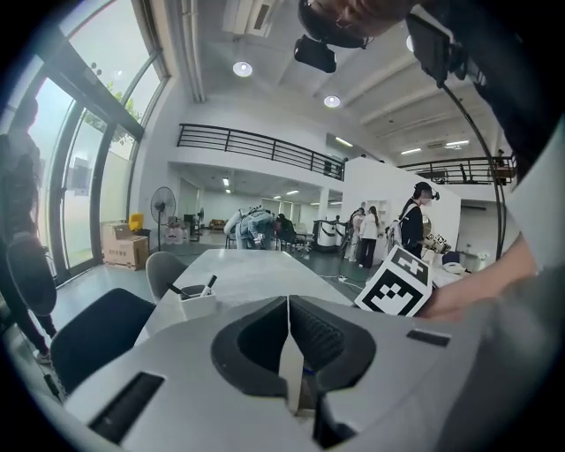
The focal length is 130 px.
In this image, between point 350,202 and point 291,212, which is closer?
point 350,202

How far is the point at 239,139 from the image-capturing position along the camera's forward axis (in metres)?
3.569

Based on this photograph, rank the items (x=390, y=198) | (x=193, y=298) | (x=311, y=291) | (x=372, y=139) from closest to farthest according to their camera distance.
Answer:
(x=193, y=298) → (x=311, y=291) → (x=390, y=198) → (x=372, y=139)

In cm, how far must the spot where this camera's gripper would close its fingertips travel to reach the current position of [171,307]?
47.5

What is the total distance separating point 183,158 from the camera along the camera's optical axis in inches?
118.33

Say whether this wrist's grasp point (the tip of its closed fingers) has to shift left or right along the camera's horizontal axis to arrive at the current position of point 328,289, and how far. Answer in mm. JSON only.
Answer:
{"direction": "right", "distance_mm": 197}

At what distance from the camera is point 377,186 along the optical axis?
3495 millimetres

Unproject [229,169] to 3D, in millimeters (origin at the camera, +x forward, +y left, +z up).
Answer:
(3962, 1772, 1897)

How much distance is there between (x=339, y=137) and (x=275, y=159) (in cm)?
307.5

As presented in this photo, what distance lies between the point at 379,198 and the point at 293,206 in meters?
4.616

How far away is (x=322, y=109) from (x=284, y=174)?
11.453 feet

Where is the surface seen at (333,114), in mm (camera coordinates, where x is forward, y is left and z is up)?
(4396, -2073, 4801)

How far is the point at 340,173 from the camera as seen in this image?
508.6 cm

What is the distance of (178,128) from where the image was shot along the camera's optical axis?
2.791 meters

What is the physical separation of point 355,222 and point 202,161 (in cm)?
467.4

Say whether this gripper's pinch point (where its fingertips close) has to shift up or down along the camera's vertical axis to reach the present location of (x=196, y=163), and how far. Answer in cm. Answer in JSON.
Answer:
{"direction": "up", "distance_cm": 190.6}

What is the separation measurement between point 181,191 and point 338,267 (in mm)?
6278

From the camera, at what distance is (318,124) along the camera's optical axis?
4.349 meters

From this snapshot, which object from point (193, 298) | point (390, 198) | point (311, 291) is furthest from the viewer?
point (390, 198)

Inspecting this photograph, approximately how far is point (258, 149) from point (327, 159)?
2.854 meters

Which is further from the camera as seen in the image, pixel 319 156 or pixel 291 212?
pixel 291 212

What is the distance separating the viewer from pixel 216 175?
184.58 inches

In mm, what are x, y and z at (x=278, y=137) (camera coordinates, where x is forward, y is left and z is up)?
(3940, 188, 3042)

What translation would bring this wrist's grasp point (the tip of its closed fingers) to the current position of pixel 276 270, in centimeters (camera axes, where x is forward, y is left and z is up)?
(62.9, 5.0, -19.3)

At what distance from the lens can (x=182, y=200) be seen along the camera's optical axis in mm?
4765

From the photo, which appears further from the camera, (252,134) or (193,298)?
(252,134)

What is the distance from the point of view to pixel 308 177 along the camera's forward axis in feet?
14.325
